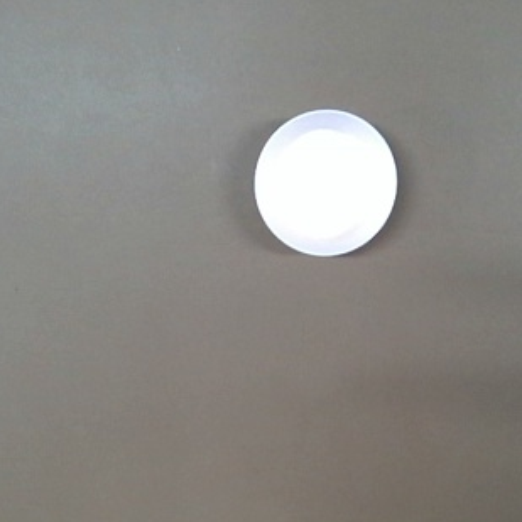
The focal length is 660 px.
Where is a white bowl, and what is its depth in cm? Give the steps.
Location: (326, 169)
Endpoints: (326, 110), (326, 255)
Span in pixels = 255 - 110 = 145 px
Physical span ≈ 12.5 cm
Distance = focal length × physical span / span in pixels = 660 × 12.5 / 145 = 56.9 cm
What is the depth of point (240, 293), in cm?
62.6
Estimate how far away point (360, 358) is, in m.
0.637
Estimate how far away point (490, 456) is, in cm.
65.7
